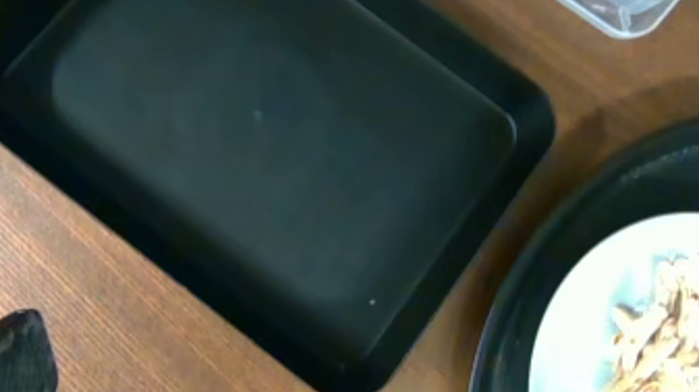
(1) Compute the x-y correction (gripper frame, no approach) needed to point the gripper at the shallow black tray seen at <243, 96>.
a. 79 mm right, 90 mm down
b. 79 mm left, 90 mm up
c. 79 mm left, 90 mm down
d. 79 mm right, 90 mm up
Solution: c
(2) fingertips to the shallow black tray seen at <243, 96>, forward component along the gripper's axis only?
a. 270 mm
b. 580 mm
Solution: a
